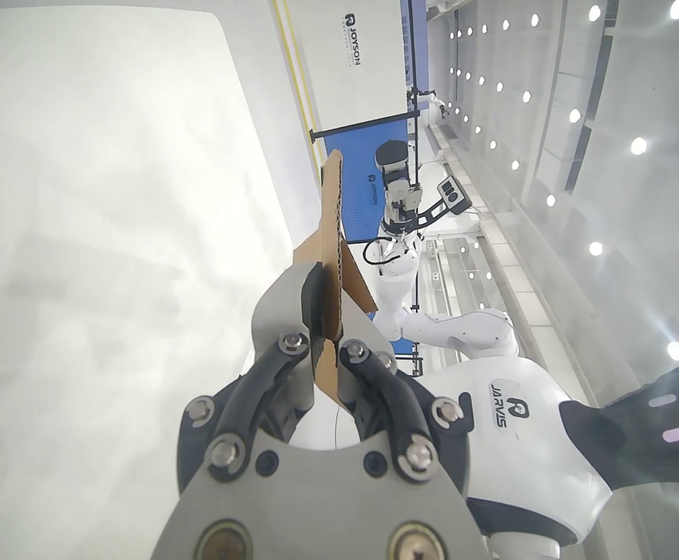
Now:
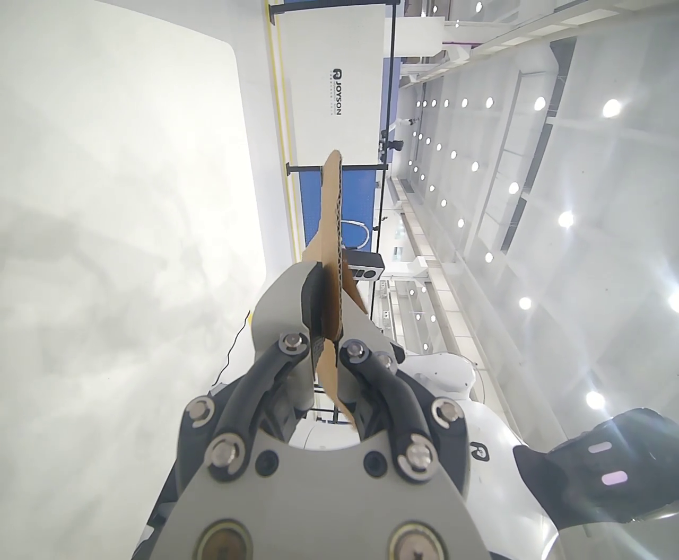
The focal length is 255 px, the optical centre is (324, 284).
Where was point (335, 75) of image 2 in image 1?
[348, 22]
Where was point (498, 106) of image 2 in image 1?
[546, 22]
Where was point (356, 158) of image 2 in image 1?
[383, 109]
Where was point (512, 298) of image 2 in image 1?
[580, 244]
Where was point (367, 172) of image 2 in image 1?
[399, 123]
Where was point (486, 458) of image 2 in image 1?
[525, 415]
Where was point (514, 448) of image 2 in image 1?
[561, 405]
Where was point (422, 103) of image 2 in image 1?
[456, 33]
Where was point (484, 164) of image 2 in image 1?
[537, 92]
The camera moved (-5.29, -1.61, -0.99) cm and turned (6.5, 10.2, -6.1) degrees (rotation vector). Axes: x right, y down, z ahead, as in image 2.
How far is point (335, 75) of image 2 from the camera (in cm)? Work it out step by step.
Same point in image 1: (348, 22)
Lens distortion: too large to triangulate
Depth ≈ 245.3 cm
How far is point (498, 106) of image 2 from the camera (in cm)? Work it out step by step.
Same point in image 1: (546, 22)
Lens distortion: too large to triangulate
Depth ≈ 486.0 cm
